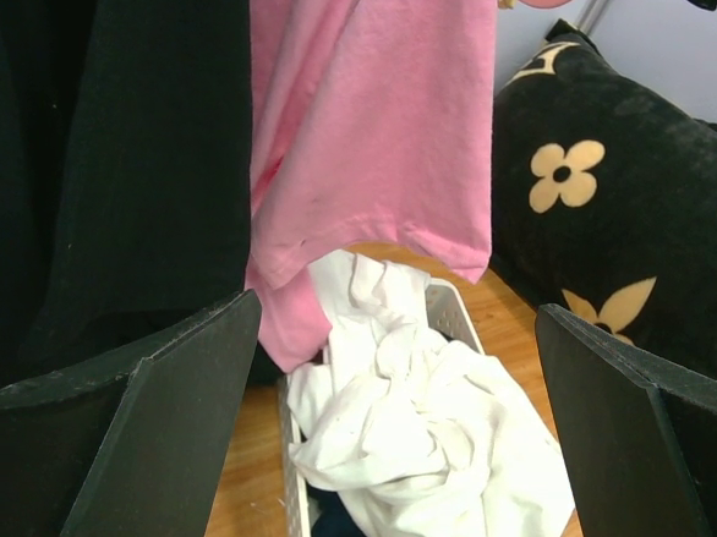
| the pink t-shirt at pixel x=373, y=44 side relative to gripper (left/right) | left |
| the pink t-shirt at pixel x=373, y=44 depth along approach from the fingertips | 16.6 cm |
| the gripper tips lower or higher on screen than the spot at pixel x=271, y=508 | higher |
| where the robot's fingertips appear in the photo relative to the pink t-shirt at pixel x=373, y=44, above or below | below |
